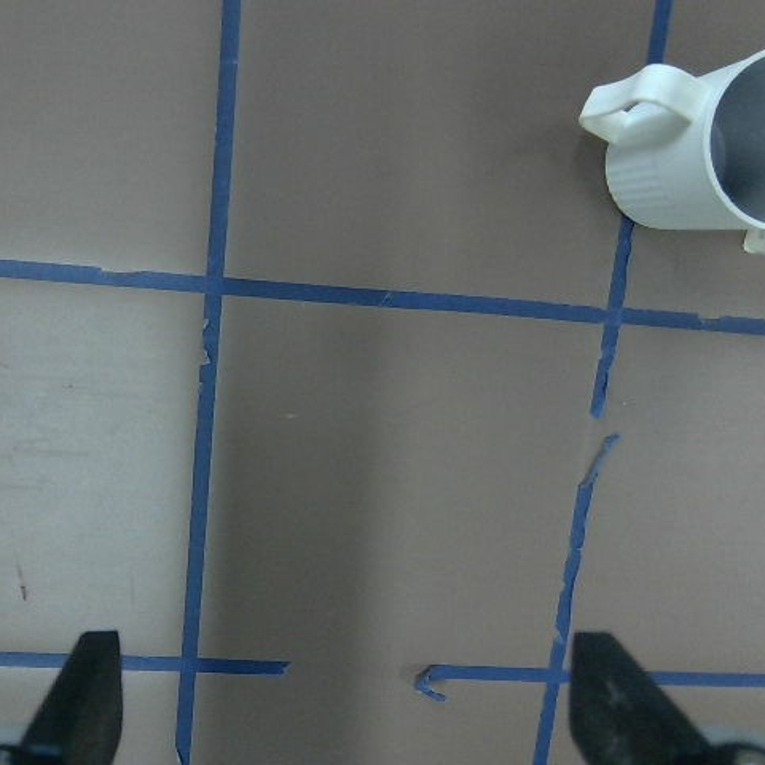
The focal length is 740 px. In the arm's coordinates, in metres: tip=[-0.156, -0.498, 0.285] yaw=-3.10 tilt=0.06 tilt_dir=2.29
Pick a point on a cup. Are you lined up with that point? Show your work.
Cup: pixel (698, 144)
Where the gripper would land: (284, 405)
Gap right in the image ≈ 0.197 m
Gap up in the image ≈ 0.138 m
Image right, in the arm's axes = (cos(yaw), sin(yaw)) = (cos(-3.10), sin(-3.10)) = (-0.999, -0.042)
Image up, in the arm's axes = (-sin(yaw), cos(yaw)) = (0.042, -0.999)
Move = gap right × image right + gap up × image up = 0.197 × (-0.999, -0.042) + 0.138 × (0.042, -0.999) = (-0.191, -0.146) m
Target = tip + move = (-0.156, -0.498) + (-0.191, -0.146) = (-0.347, -0.644) m
Distance to move = √((-0.191)² + (-0.146)²) = 0.240 m
Lined up (within 0.02 m)? 0.240 ≥ 0.02, so no
